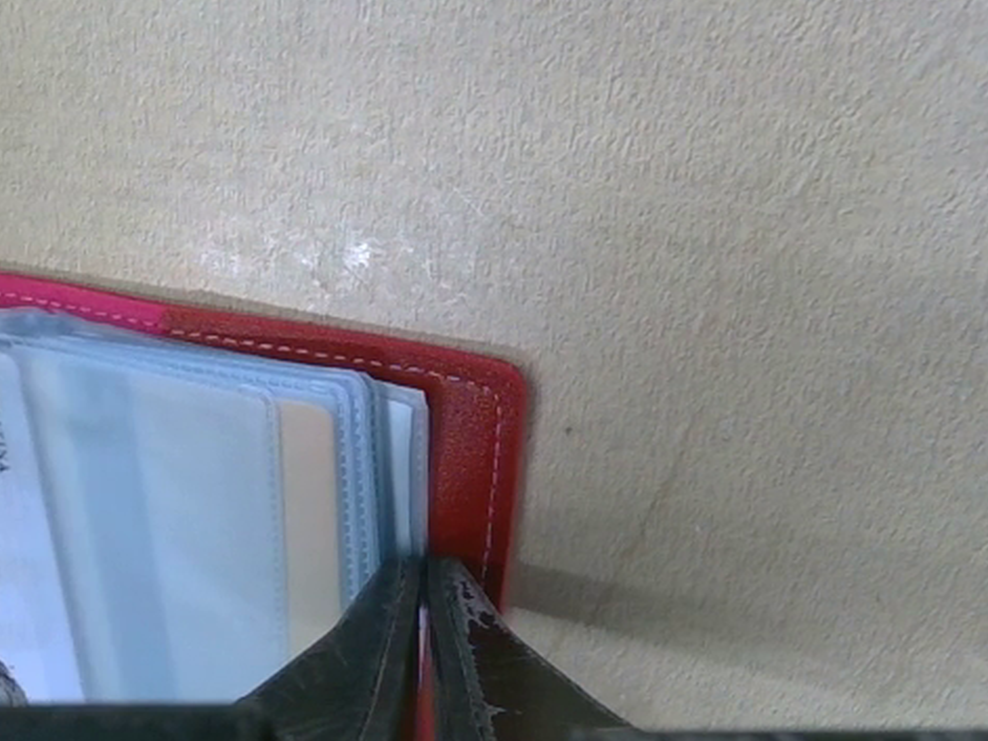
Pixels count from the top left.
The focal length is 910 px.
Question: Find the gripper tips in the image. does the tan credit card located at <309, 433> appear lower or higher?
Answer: higher

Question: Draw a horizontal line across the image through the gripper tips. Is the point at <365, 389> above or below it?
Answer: above

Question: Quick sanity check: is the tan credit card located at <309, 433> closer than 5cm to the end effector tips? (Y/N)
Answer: Y

